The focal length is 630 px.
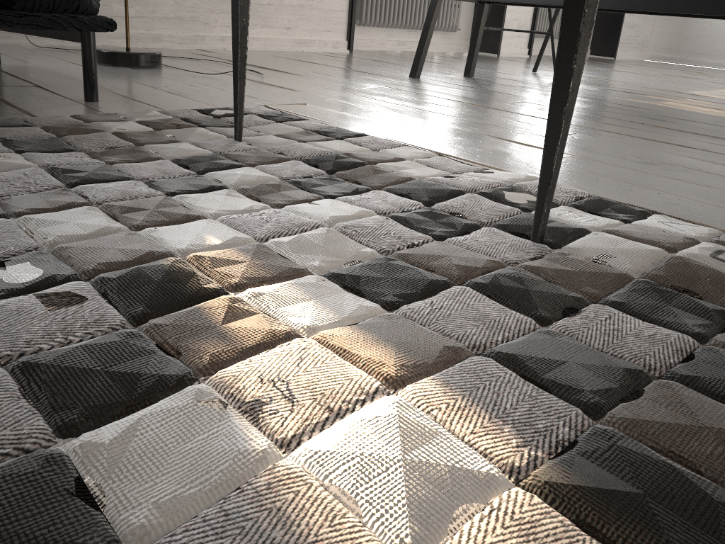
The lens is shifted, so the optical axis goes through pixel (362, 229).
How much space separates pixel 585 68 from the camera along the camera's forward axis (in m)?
4.95

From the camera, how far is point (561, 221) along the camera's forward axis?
90 centimetres

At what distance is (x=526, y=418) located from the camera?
0.44 meters

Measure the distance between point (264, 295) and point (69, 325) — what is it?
0.55 ft

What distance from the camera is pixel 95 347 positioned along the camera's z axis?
1.60 ft

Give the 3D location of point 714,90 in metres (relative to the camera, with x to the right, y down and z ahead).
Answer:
(2.18, -0.86, 3.88)

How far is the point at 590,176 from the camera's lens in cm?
129

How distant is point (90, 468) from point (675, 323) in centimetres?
53

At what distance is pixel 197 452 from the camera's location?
389 millimetres

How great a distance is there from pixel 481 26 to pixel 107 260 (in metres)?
2.85

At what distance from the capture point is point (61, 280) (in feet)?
1.93

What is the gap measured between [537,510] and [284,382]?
7.5 inches

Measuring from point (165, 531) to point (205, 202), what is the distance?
1.90ft

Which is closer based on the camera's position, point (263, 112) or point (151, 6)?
point (263, 112)

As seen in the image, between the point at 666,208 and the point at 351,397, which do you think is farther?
the point at 666,208

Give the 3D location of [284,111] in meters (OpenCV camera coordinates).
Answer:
(-0.22, -0.33, 1.76)

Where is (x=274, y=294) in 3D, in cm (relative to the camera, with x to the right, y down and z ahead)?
(-8, 6, 60)

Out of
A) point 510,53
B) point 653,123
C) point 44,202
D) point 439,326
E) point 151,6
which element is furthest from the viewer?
point 510,53

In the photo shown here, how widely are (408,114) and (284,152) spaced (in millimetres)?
805

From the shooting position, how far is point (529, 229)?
849 millimetres

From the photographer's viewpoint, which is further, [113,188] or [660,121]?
[660,121]

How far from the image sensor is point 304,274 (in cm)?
66

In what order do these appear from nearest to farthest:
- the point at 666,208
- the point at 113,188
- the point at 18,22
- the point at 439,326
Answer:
the point at 439,326 → the point at 113,188 → the point at 666,208 → the point at 18,22
